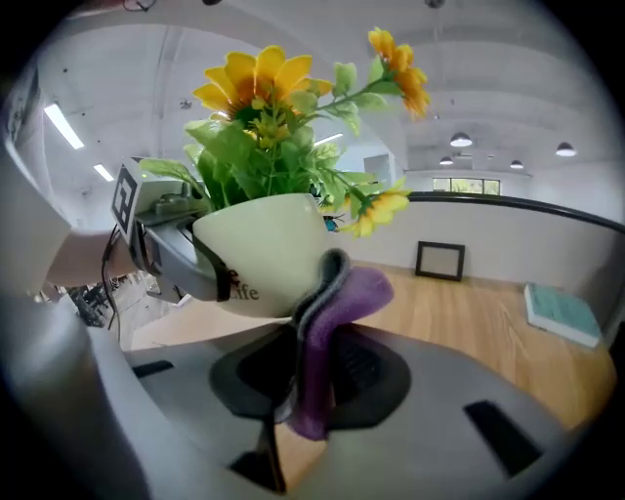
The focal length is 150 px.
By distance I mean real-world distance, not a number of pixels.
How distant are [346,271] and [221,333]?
36.3 centimetres

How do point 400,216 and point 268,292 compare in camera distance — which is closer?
point 268,292

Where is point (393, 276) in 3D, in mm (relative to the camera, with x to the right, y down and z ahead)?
(264, 99, 441)

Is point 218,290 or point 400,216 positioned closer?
point 218,290

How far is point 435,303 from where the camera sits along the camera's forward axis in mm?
291

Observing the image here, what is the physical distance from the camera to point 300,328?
0.086m

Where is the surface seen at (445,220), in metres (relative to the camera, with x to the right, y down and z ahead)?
(0.406, -0.081, 0.354)

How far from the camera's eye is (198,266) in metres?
0.070

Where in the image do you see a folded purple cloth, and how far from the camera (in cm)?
(326, 338), 8.5 cm

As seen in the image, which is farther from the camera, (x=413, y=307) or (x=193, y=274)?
(x=413, y=307)

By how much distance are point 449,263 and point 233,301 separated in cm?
54.7

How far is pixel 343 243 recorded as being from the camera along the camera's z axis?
0.620 m

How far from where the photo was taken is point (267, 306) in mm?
81

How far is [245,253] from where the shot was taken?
0.073 m

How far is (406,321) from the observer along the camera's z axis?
26.6 centimetres

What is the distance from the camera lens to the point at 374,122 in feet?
6.412

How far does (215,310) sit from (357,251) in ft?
1.801
